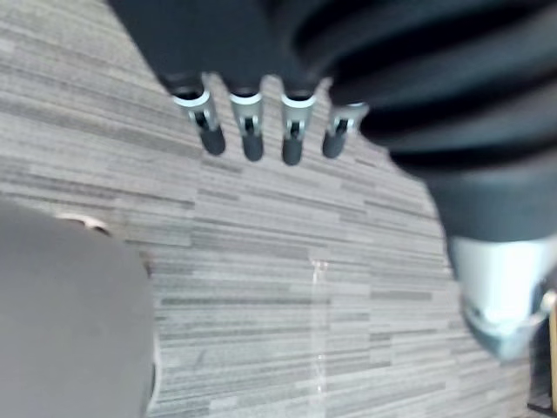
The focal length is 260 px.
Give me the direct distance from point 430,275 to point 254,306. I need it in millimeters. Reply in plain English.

They're about 661 mm apart.

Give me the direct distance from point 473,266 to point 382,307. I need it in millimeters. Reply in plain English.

They're about 700 mm apart.

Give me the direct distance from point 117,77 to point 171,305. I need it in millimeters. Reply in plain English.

They're about 536 mm apart.

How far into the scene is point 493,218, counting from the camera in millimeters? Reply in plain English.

Maybe 146 mm.

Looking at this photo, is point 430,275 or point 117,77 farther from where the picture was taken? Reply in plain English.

Point 430,275 is deeper.

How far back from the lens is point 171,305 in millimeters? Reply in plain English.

Close to 568 mm.

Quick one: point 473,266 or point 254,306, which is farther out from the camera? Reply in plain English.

Point 254,306 is more distant.

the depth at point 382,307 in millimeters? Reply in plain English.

814 mm.

